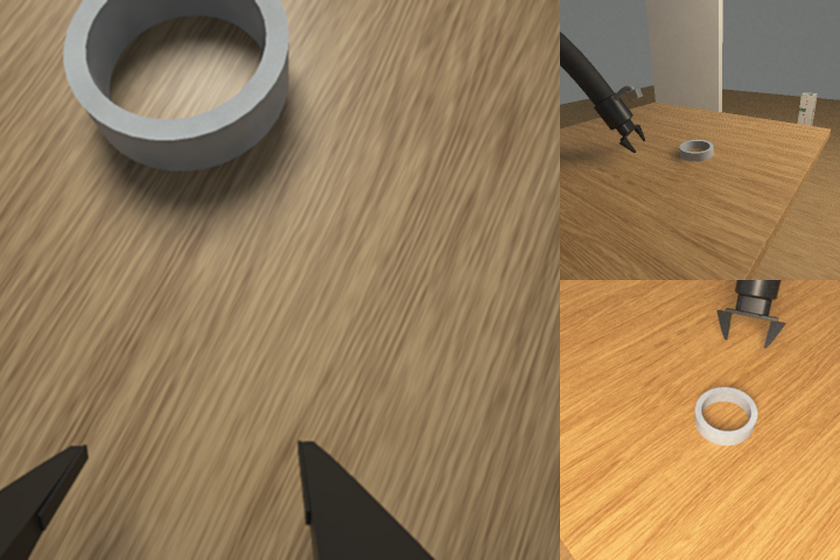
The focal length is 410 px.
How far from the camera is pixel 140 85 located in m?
0.194

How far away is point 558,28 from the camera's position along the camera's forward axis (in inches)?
7.73

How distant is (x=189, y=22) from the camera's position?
203mm

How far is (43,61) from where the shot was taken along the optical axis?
0.653 ft

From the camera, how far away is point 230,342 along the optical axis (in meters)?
0.163

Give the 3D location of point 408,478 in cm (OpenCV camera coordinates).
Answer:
(4.6, 7.1, 15.0)

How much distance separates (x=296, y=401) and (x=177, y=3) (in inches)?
7.51

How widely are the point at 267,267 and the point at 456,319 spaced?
7.7 cm

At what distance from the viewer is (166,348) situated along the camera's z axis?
0.163 m

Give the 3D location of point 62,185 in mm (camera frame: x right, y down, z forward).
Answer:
(-97, -42, 182)

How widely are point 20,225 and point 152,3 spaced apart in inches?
4.71

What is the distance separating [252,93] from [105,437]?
0.144 meters

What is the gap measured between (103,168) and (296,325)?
111mm

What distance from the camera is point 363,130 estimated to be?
18.5 cm

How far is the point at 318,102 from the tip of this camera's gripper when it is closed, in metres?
0.154

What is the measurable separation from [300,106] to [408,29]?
0.216 ft

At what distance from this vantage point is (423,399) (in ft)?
0.514

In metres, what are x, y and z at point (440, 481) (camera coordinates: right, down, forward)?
(0.057, 0.072, 0.150)

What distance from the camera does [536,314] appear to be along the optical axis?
6.44 inches
